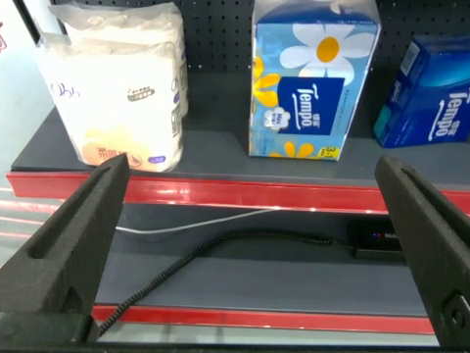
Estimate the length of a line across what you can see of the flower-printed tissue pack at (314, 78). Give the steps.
Real size ≈ 13.2 cm
Endpoints: (253, 77), (365, 80)
Apparent size = sqrt((365 - 253)^2 + (80 - 77)^2) = 112 px
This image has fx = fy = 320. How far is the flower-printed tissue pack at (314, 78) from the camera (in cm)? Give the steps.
Distance = focal length * real size / apparent size = 320 * 13.2 / 112 = 37.7 cm
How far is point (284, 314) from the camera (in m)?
0.718
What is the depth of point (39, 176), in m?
0.466
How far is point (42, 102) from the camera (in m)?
1.387
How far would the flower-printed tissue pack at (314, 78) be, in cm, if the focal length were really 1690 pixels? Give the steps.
Distance = focal length * real size / apparent size = 1690 * 13.2 / 112 = 199.2 cm
